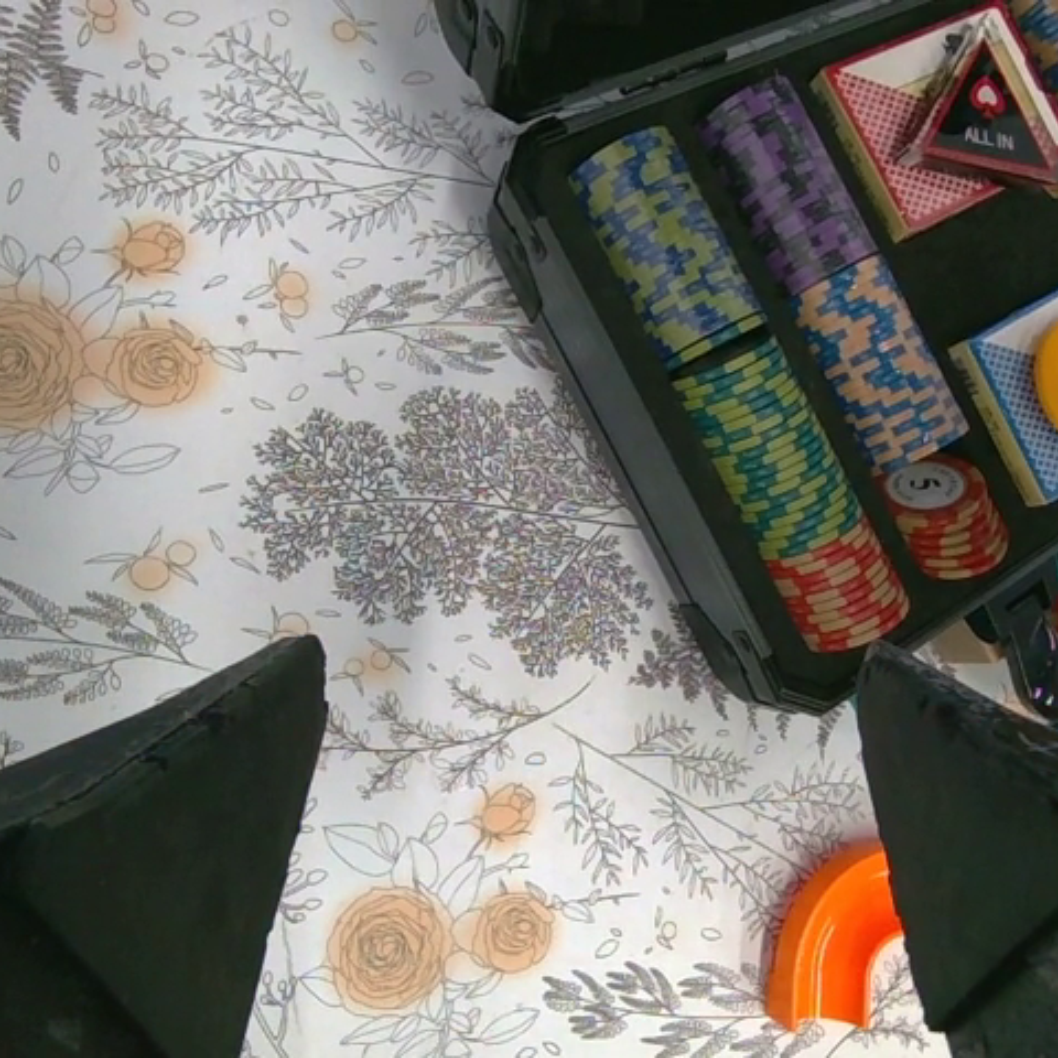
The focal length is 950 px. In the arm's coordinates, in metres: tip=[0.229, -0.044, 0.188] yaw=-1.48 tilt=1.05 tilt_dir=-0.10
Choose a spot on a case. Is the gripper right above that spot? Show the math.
Case: pixel (602, 67)
Where the gripper would land: (422, 667)
Offset right in the image ≈ 0.041 m
Offset up in the image ≈ 0.185 m
Image right, in the arm's axes = (cos(yaw), sin(yaw)) = (cos(-1.48), sin(-1.48)) = (0.091, -0.996)
Image up, in the arm's axes = (-sin(yaw), cos(yaw)) = (0.996, 0.091)
Move = offset right × image right + offset up × image up = 0.041 × (0.091, -0.996) + 0.185 × (0.996, 0.091) = (0.188, -0.024) m
Target = tip + move = (0.229, -0.044) + (0.188, -0.024) = (0.417, -0.068) m
Distance to move = √(0.188² + (-0.024)²) = 0.190 m
Lined up (within 0.02 m)? 0.190 ≥ 0.02, so no
